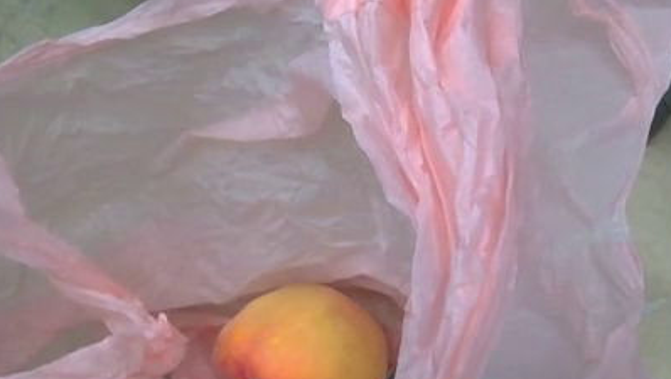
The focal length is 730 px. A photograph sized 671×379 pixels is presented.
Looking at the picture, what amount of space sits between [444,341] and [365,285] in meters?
0.260

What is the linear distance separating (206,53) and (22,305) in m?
0.119

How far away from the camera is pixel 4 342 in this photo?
0.975 ft

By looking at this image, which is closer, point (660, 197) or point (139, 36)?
point (139, 36)

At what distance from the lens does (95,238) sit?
328mm

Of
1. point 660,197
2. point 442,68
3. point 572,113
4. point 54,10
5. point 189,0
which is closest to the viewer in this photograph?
point 442,68

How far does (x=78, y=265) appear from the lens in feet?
0.968

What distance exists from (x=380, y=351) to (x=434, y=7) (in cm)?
25.5

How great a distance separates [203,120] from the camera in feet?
1.020

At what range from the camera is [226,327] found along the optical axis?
337 millimetres

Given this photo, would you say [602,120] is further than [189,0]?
No

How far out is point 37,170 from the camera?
1.020 ft

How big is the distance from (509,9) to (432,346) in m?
0.045

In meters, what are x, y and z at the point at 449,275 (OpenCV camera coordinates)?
(0.013, 0.010, 0.082)

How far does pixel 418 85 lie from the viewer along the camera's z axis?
0.087 m

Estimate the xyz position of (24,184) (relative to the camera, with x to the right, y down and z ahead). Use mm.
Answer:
(-120, -1, 309)

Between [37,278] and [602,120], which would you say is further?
[37,278]

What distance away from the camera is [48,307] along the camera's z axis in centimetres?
30.3

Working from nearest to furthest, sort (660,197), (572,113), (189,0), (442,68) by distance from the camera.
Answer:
(442,68), (572,113), (189,0), (660,197)

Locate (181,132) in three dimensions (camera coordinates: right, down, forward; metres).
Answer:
(-0.061, -0.023, 0.316)

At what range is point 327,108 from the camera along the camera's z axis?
0.293 m

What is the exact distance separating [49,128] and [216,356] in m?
0.118
